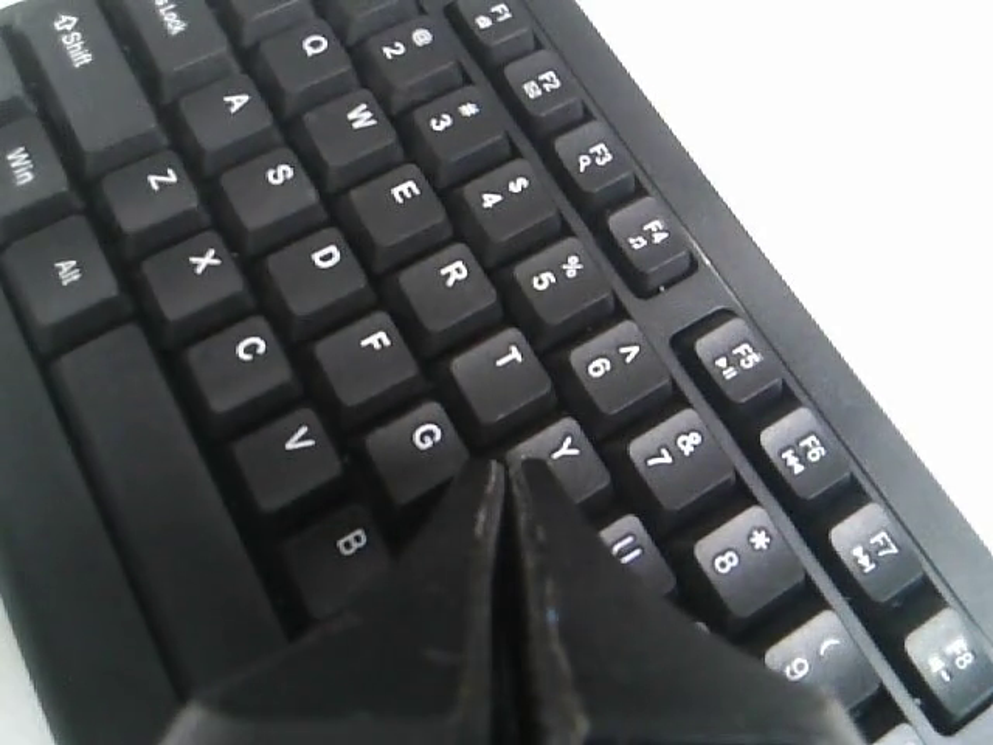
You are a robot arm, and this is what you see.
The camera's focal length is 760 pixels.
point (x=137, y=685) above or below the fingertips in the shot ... below
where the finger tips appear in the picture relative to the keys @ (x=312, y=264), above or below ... below
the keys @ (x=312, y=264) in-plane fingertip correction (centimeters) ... left: 3.4 and up: 3.8
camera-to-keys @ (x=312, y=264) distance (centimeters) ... 13.9
